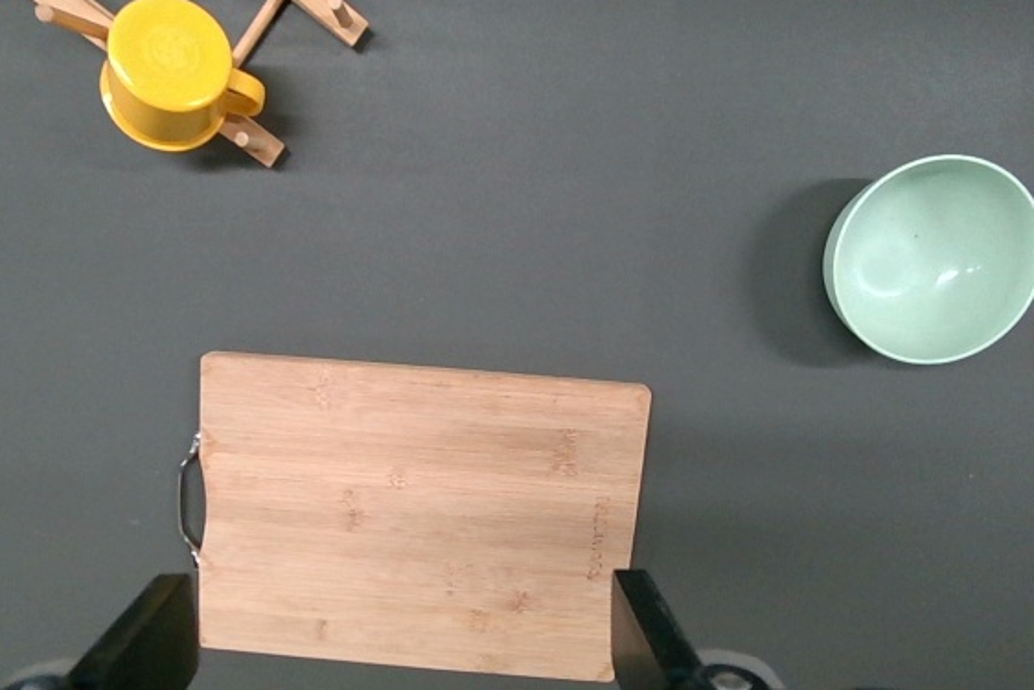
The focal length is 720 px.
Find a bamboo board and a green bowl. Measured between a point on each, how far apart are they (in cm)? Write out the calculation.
Bamboo board: pixel (411, 516), depth ≈ 53.9 cm
Green bowl: pixel (930, 253), depth ≈ 49.9 cm
Offset across the image ≈ 41.6 cm
Depth offset = 53.9 − 49.9 = 4.0 cm
Straight-line distance = √(offset across the image² + depth offset²) = √(41.6² + 4.0²) = 41.8 cm
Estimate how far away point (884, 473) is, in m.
0.54
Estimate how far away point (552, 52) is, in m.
0.49
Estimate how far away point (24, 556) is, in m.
0.57
